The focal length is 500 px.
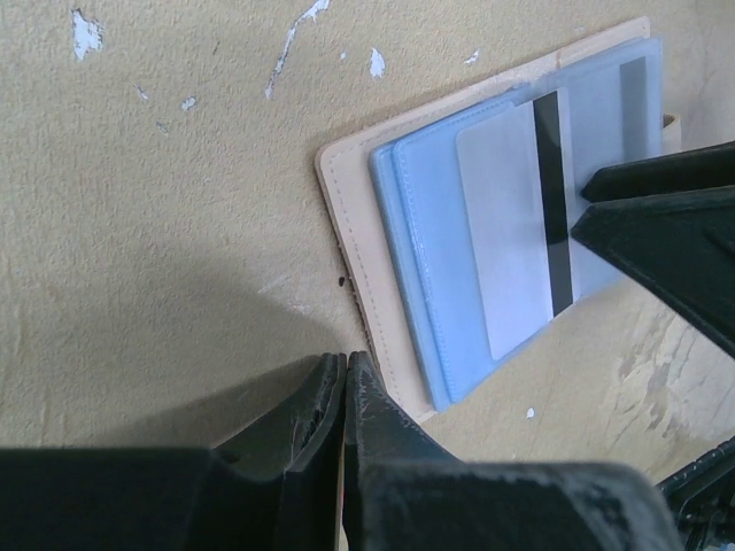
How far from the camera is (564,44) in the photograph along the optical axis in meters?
0.176

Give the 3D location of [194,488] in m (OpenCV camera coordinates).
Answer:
(-0.011, 0.014, 0.031)

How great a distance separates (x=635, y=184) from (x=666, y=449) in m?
0.235

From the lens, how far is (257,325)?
135 millimetres

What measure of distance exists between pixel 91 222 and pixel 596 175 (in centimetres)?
16.8

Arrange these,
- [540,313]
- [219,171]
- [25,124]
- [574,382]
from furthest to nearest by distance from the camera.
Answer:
[574,382] → [540,313] → [219,171] → [25,124]

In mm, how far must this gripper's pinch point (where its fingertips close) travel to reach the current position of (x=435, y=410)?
49

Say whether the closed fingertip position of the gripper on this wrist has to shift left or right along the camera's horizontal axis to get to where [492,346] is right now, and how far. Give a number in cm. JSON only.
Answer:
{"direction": "right", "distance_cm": 5.2}

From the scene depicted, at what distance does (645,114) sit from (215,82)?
17.4 centimetres

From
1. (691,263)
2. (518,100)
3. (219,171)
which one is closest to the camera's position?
(219,171)

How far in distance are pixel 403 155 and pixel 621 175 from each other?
9.1cm

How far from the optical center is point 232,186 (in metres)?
0.122

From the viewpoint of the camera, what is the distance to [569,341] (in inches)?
8.86

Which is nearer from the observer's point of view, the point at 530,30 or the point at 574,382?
the point at 530,30

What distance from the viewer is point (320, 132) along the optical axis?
0.432 feet

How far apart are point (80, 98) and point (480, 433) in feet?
0.589

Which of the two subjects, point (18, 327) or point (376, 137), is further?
point (376, 137)

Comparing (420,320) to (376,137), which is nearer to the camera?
(376,137)

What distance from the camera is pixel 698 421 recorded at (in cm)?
34.9

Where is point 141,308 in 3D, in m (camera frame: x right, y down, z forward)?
(-0.053, 0.008, 0.117)

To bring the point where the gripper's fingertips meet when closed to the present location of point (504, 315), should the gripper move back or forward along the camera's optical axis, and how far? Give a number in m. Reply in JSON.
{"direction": "forward", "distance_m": 0.032}

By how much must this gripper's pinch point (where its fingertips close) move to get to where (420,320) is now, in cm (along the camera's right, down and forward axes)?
(2.3, -1.2, 1.2)

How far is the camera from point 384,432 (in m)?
0.084

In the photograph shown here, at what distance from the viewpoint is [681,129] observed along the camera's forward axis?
23.6 centimetres

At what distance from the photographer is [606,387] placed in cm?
25.7

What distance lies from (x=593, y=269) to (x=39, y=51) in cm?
19.6

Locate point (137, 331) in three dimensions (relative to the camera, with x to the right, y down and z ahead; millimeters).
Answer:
(-55, 13, 118)
